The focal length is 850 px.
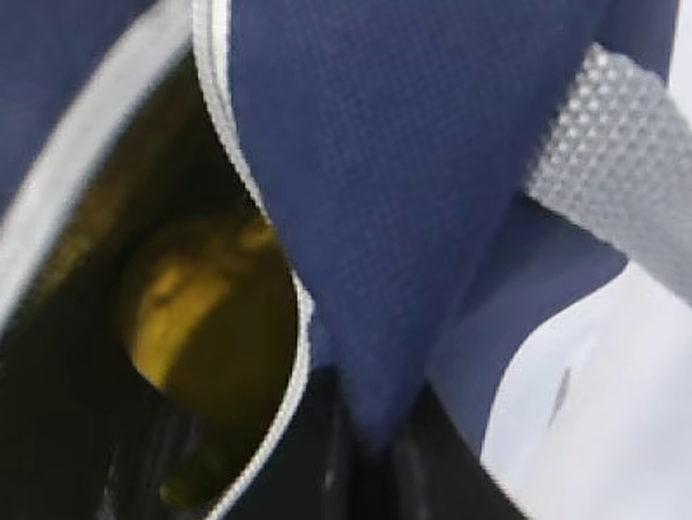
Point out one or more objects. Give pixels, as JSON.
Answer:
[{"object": "pear", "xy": [209, 312]}]

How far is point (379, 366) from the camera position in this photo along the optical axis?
0.335ft

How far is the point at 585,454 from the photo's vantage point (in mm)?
319

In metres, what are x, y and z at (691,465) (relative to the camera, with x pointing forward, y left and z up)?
(0.310, -0.126, -0.075)

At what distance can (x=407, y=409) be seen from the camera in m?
0.100

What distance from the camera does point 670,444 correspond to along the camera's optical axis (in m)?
0.312

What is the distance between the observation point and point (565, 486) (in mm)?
321

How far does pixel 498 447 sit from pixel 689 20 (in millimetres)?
176

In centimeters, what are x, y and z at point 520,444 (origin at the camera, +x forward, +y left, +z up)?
(32.5, -6.7, -7.0)

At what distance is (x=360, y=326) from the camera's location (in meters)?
0.103

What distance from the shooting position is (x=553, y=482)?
322mm

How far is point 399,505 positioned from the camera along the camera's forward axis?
86mm
